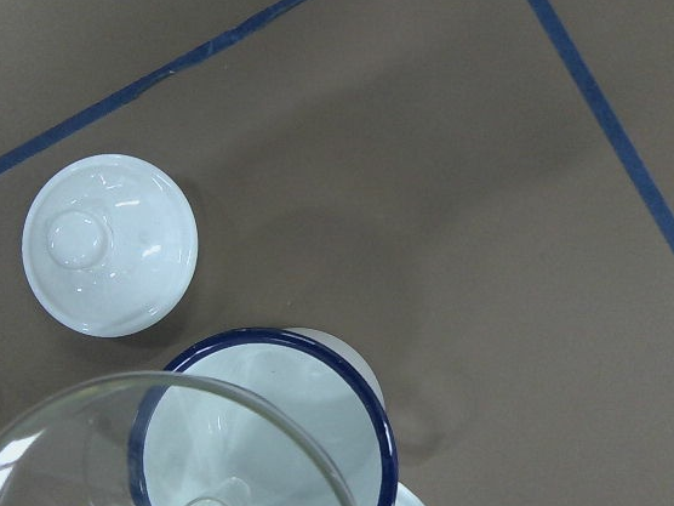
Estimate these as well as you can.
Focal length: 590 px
* **distance from camera to the white knobbed lid seen at [110, 244] (cm):** 31.8
* **distance from camera to the surface at [50, 103] (cm):** 36.3
* **distance from camera to the surface at [466, 271] (cm):** 31.7
* **distance from camera to the surface at [204, 33] (cm):** 34.9
* **distance from camera to the surface at [395, 411] (cm):** 31.8
* **distance from camera to the surface at [201, 119] (cm):** 34.6
* **estimated depth of the surface at [525, 301] (cm):** 31.1
* **d(the surface at [204, 33], the white knobbed lid seen at [110, 244]) (cm):** 13.3
